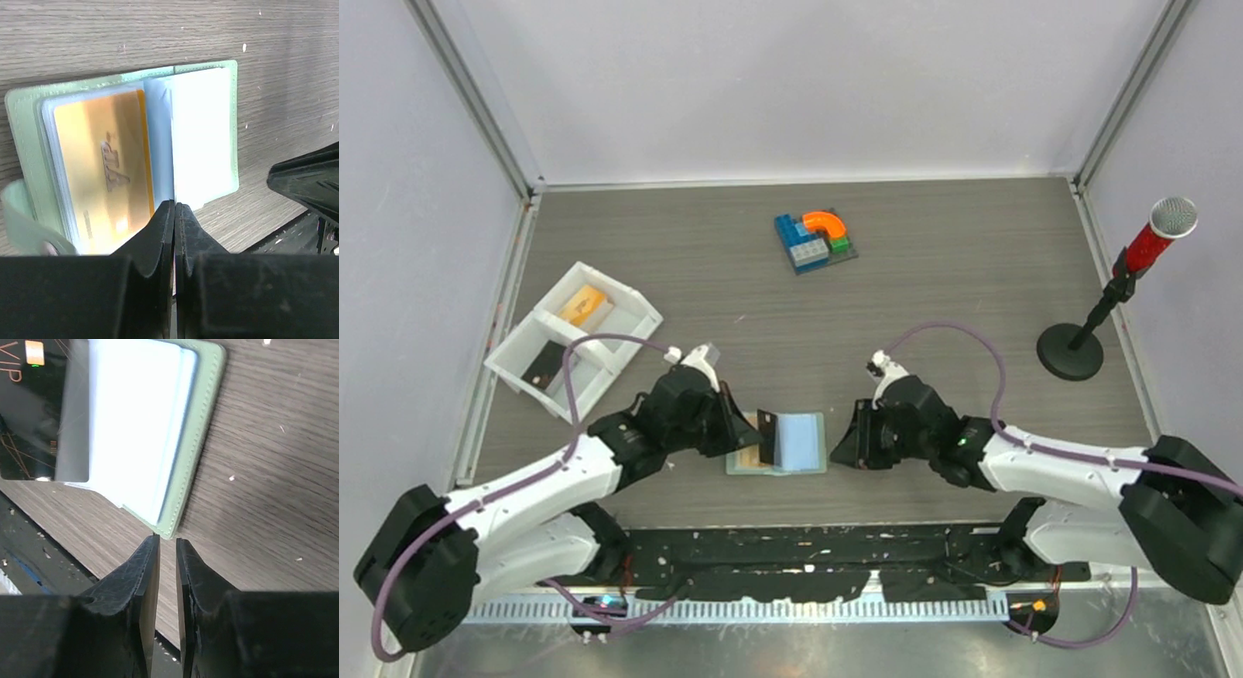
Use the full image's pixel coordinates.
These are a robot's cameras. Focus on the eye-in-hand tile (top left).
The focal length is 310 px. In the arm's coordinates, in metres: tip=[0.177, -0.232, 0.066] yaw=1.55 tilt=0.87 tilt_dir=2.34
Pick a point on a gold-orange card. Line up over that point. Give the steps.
Gold-orange card: at (101, 169)
Going straight down, the gripper lands at: (129, 185)
Gap right in the image ≈ -0.016 m
Gap up in the image ≈ 0.014 m
Image right, in the arm's axes = (cos(yaw), sin(yaw)) = (cos(1.55), sin(1.55)) = (0.021, 1.000)
Image up, in the arm's axes = (-sin(yaw), cos(yaw)) = (-1.000, 0.021)
Move = gap right × image right + gap up × image up = -0.016 × (0.021, 1.000) + 0.014 × (-1.000, 0.021) = (-0.014, -0.016) m
Target = tip + move = (0.177, -0.232) + (-0.014, -0.016) = (0.163, -0.248) m
Distance to move = √((-0.014)² + (-0.016)²) = 0.021 m
Already lined up (within 0.02 m)? 0.021 ≥ 0.02, so no
